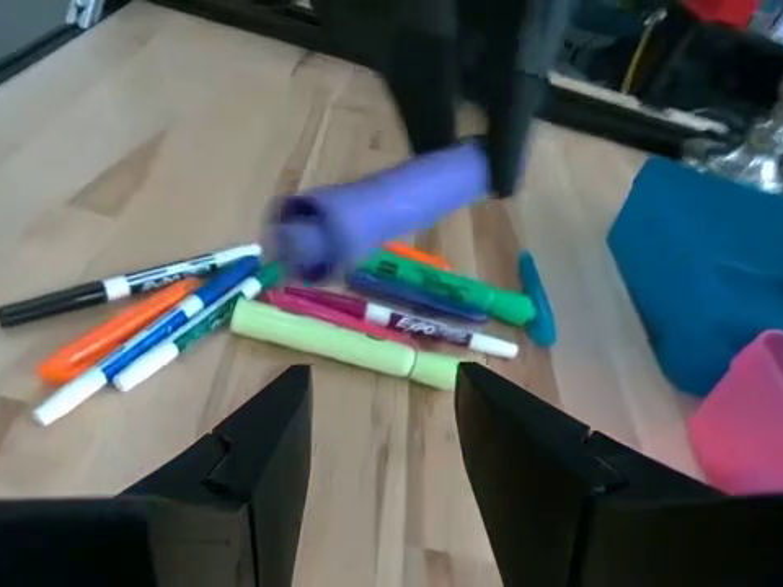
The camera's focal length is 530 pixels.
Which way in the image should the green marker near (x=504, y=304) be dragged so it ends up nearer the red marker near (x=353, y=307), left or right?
left

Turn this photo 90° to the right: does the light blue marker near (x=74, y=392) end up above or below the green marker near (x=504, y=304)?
above

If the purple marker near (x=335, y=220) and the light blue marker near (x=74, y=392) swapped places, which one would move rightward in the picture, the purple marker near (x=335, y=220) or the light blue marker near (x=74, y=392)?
the light blue marker

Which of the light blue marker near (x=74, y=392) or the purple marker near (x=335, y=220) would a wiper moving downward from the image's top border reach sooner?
the purple marker

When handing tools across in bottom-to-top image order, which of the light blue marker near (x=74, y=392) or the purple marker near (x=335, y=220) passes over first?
the light blue marker

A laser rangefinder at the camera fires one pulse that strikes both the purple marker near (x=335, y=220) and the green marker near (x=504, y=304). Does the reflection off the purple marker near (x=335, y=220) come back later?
no

